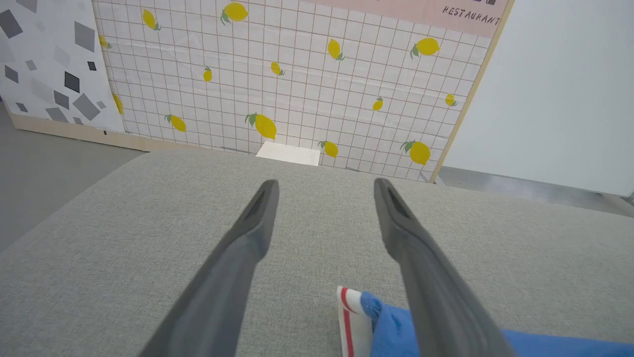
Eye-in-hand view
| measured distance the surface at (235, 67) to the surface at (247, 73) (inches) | 1.8 |
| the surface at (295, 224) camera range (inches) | 11.2 |
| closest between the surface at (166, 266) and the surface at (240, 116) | surface at (166, 266) |
